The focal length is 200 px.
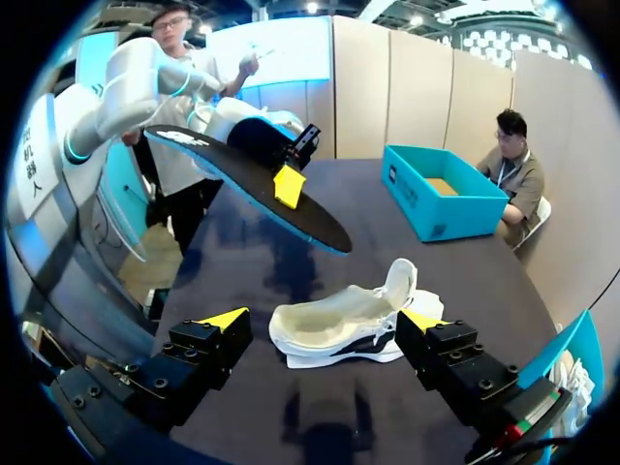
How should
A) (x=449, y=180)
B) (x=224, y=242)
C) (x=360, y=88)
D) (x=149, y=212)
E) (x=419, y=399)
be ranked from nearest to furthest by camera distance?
(x=419, y=399) < (x=224, y=242) < (x=449, y=180) < (x=360, y=88) < (x=149, y=212)

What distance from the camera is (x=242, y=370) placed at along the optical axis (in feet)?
0.897

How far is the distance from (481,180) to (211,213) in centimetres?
91.3

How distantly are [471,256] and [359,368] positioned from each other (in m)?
0.407

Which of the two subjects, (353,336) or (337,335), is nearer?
(353,336)

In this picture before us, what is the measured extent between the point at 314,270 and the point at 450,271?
0.322 meters

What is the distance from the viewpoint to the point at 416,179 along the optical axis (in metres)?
0.481

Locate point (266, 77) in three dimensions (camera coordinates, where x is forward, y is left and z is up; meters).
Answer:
(1.263, 0.474, 1.333)

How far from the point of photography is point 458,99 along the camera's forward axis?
1577mm

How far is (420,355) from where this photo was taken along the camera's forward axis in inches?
2.93

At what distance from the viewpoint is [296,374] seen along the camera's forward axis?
27.5 centimetres

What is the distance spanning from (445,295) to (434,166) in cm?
56.7

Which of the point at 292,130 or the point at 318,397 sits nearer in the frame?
the point at 318,397

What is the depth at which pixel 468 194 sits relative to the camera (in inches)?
23.02

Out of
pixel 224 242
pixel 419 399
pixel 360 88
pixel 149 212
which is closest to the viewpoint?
pixel 419 399

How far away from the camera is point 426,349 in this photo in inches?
2.77

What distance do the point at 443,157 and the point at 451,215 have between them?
40.2 cm

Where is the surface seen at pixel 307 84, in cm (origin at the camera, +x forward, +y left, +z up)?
(142.5, 14.4, 135.2)

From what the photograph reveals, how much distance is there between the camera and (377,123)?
6.078 feet

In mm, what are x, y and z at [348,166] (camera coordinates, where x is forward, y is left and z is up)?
(849, -106, 315)

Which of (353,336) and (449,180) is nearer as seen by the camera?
(353,336)

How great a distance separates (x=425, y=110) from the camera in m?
1.764

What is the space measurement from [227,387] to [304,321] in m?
0.187
